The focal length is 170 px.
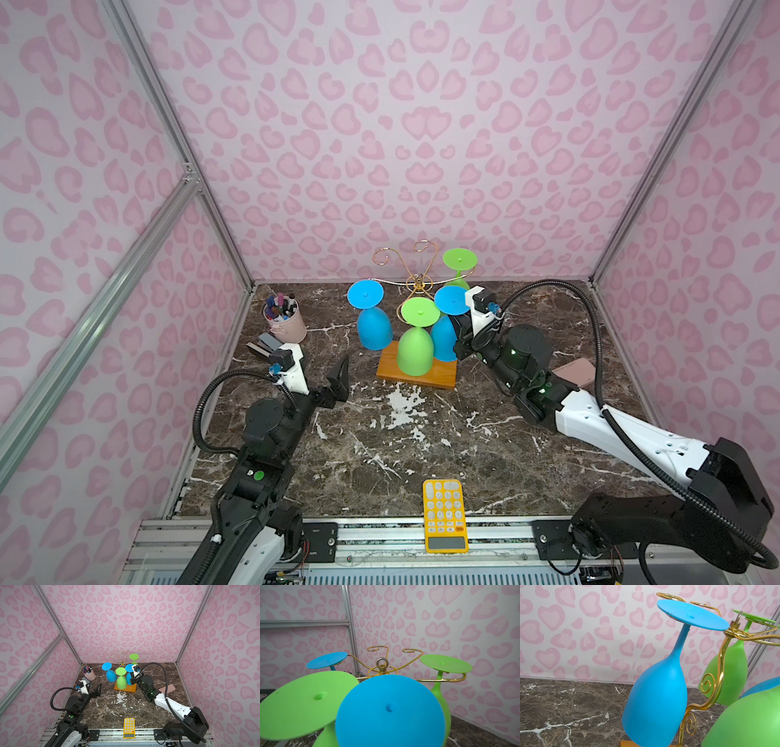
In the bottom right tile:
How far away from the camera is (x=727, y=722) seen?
0.230 metres

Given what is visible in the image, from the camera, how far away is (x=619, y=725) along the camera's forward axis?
1.539ft

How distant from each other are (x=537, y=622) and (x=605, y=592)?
219 millimetres

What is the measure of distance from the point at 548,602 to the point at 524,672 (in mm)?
231

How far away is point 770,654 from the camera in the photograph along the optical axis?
85.3 centimetres

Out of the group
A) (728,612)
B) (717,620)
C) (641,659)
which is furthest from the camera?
(728,612)

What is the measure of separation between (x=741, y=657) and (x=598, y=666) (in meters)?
0.453

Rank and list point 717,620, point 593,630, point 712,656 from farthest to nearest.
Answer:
point 712,656 > point 593,630 > point 717,620

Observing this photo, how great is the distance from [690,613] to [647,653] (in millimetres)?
507

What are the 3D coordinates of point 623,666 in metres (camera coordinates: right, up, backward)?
(-0.108, -0.001, -0.656)

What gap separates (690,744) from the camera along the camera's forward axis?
0.501 metres

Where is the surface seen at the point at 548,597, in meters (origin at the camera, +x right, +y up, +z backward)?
(-0.292, 0.184, -0.460)

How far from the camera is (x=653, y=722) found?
7.98 inches

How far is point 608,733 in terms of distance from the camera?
43.5cm

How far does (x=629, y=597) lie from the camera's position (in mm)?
550

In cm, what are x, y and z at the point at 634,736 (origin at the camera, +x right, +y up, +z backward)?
(-2.1, -8.5, -21.9)

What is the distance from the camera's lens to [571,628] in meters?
0.521

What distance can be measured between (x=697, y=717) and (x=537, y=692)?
520mm

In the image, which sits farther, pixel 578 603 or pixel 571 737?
pixel 578 603

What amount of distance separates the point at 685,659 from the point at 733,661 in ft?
1.352

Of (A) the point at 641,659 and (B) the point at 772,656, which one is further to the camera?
(B) the point at 772,656

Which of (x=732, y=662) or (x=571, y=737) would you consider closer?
(x=732, y=662)

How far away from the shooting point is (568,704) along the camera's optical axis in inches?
18.47
